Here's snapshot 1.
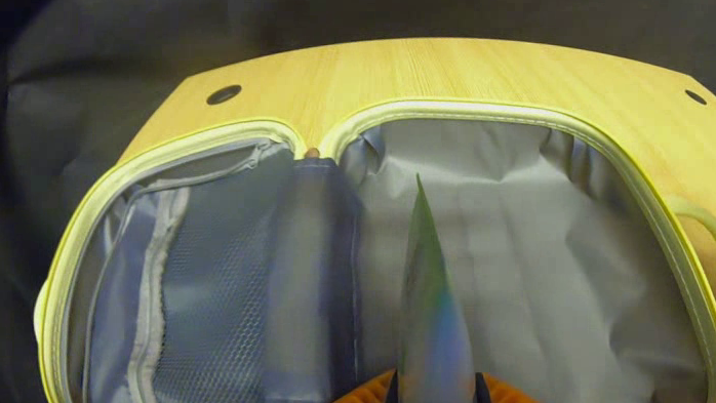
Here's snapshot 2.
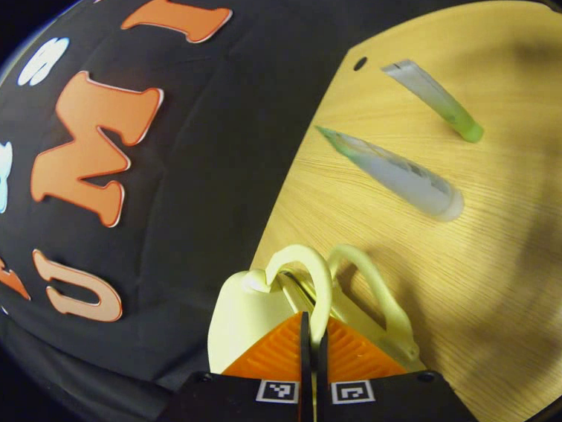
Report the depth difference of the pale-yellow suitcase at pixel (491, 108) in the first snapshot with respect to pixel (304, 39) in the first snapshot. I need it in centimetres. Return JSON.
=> {"result_cm": -27.0}
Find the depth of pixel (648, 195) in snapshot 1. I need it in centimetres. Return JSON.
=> {"result_cm": 17.4}
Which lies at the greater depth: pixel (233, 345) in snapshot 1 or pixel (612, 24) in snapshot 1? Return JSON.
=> {"result": "pixel (612, 24) in snapshot 1"}
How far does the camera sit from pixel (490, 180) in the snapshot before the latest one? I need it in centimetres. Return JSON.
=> {"result_cm": 27.3}
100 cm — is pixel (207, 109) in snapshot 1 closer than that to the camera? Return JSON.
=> {"result": true}
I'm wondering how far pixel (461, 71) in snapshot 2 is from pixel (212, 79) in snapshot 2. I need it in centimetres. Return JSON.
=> {"result_cm": 59.1}
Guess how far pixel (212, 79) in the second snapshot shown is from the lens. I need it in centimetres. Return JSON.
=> {"result_cm": 54.8}
